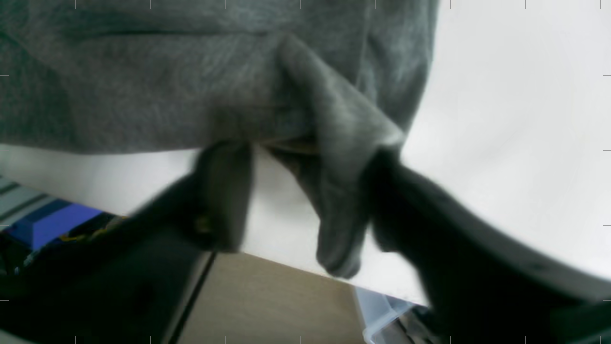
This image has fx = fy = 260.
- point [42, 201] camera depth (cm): 28.6
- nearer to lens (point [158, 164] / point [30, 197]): point [158, 164]
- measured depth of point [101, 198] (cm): 15.7
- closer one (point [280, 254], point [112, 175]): point [112, 175]
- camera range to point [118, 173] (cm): 15.4
